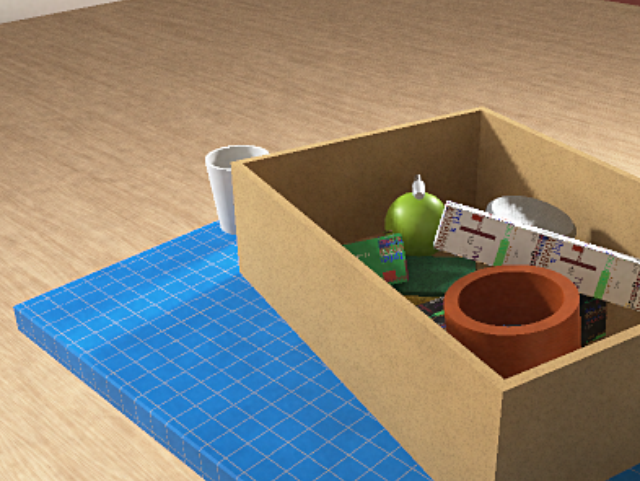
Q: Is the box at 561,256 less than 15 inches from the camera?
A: No
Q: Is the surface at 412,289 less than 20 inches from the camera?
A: No
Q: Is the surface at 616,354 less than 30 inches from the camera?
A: Yes
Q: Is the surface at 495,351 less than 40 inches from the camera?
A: Yes
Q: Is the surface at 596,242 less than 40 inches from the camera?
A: Yes
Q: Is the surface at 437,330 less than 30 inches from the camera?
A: Yes
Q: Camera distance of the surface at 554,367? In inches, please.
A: It's about 20.1 inches away.
